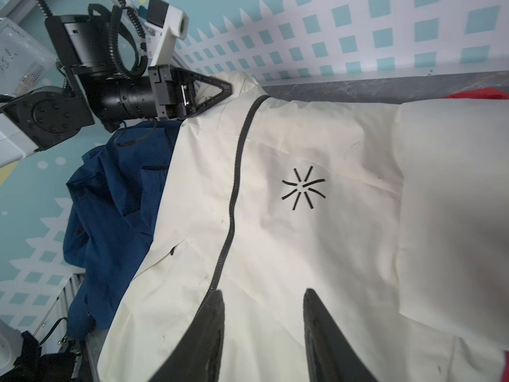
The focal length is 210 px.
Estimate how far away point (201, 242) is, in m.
0.337
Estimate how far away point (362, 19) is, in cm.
36.4
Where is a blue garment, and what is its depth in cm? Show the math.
Location: (115, 186)
Edge pixels: (78, 338), (130, 127)
Size in pixels = sqrt((130 - 78)^2 + (338 - 127)^2) = 217 px
True size ≈ 46.7 cm
Distance from the camera = focal length * true size / size in pixels = 210 * 46.7 / 217 = 45.2 cm
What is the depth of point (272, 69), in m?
0.570
